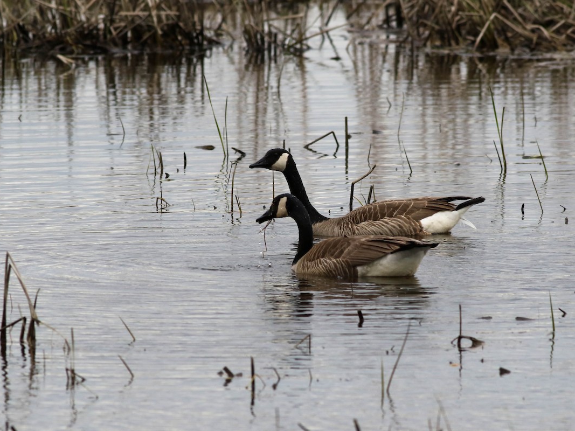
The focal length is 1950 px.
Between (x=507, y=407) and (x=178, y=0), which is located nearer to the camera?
(x=507, y=407)

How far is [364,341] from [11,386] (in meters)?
2.54

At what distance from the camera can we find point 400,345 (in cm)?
1300

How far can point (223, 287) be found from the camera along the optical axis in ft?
54.5

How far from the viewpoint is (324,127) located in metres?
33.3

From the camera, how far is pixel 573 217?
20965 mm

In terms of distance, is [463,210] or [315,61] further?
[315,61]

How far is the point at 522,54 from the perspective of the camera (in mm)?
50680

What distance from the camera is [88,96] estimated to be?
134 ft

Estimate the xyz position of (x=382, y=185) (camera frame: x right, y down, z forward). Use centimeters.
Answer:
(124, -40, 2559)

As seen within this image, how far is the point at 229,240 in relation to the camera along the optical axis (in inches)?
797

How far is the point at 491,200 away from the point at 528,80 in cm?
1898

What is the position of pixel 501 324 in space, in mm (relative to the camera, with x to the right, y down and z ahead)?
(1523, 773, 13904)

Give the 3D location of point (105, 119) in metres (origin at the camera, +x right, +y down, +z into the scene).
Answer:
(-3.31, -1.75, 35.50)

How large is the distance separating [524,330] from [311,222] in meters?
9.14

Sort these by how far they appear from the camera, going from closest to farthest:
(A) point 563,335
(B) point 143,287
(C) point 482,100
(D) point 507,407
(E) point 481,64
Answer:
(D) point 507,407 → (A) point 563,335 → (B) point 143,287 → (C) point 482,100 → (E) point 481,64

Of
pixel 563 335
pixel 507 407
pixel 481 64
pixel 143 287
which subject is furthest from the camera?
pixel 481 64

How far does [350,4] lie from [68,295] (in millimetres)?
60328

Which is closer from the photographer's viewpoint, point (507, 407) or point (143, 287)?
point (507, 407)

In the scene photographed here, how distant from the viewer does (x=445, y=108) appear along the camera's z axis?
35.8 metres

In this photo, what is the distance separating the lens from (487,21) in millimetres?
47525

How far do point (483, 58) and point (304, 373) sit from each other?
129 feet

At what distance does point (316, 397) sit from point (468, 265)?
668cm
